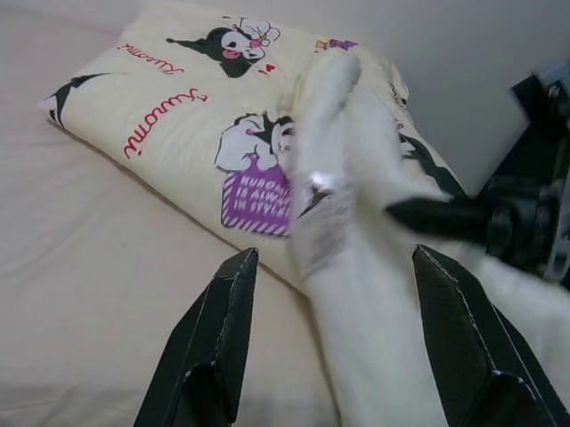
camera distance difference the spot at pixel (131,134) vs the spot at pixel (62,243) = 6.7 cm
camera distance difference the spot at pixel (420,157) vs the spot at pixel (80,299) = 18.9 cm
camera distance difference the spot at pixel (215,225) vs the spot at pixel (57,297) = 7.6 cm
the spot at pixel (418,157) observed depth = 53.0 cm
